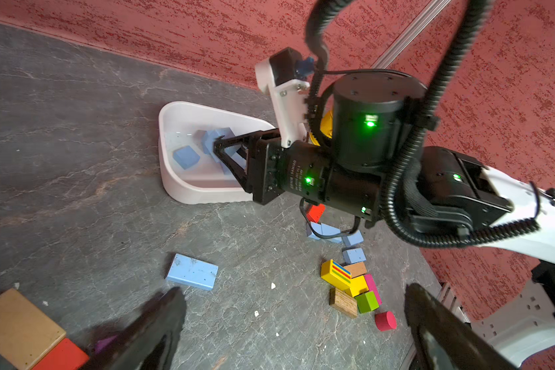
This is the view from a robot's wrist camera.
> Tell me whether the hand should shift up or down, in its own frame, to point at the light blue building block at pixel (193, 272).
Shift down.
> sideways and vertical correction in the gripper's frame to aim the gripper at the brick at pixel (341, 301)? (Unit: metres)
Move the gripper 0.087 metres to the right and 0.312 metres down.
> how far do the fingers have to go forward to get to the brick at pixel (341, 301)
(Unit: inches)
8.2 inches ahead.
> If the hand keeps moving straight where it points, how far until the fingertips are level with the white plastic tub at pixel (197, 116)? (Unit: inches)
Close to 13.3 inches.
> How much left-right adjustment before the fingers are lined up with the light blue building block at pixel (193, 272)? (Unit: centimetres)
Around 13.6 centimetres to the left.
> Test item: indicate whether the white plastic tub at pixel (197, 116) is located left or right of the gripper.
That's left.
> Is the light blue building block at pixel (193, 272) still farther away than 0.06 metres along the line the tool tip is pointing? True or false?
true
